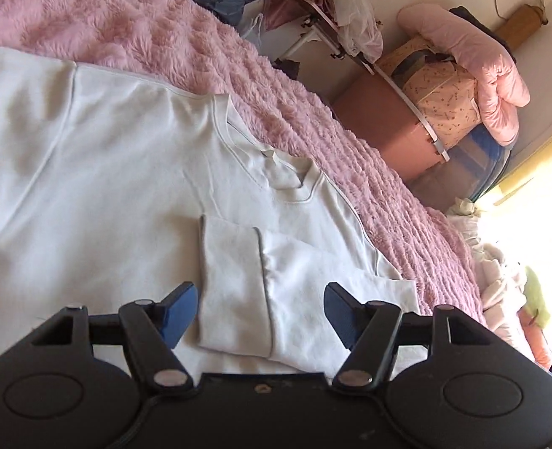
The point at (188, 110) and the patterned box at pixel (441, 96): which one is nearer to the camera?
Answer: The point at (188, 110) sits closer.
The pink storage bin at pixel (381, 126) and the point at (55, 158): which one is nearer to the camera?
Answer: The point at (55, 158) sits closer.
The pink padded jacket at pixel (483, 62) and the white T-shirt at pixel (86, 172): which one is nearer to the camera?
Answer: The white T-shirt sits closer.
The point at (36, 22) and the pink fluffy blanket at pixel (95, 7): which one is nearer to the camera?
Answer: The point at (36, 22) sits closer.
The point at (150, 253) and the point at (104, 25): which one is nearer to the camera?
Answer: The point at (150, 253) sits closer.
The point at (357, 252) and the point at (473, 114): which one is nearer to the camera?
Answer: The point at (357, 252) sits closer.
